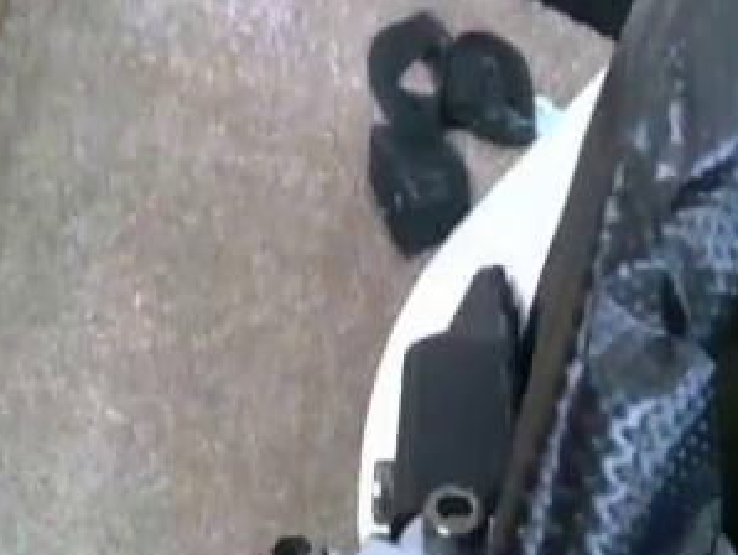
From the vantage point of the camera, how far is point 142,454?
1.289 feet

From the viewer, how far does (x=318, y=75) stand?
0.48m

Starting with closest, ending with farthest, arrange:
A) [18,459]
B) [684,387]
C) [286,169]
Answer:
[684,387]
[18,459]
[286,169]

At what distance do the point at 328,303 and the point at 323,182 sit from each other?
55 millimetres

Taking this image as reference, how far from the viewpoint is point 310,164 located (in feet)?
1.52

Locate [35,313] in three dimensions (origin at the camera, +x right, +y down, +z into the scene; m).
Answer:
(-0.158, 0.013, 0.399)

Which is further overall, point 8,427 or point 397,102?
point 397,102

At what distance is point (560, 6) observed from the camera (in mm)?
543

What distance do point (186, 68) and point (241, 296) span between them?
0.10m

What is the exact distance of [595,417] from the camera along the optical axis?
0.08 metres

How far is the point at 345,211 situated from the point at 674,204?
38.5cm

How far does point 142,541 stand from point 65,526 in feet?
0.11

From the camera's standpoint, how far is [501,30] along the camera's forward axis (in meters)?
0.53

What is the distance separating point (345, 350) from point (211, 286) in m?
0.07

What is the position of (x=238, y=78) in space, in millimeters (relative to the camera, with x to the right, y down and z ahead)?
(-72, -84, 464)

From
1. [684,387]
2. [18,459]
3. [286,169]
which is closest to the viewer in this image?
[684,387]

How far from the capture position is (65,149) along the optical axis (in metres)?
0.42

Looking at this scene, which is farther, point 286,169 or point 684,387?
point 286,169

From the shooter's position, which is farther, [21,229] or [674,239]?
[21,229]

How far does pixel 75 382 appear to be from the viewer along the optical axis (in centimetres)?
39.5

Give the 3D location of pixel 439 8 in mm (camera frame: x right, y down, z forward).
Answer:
(47, -129, 518)

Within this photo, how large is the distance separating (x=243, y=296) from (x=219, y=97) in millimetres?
88

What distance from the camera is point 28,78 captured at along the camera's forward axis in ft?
1.41
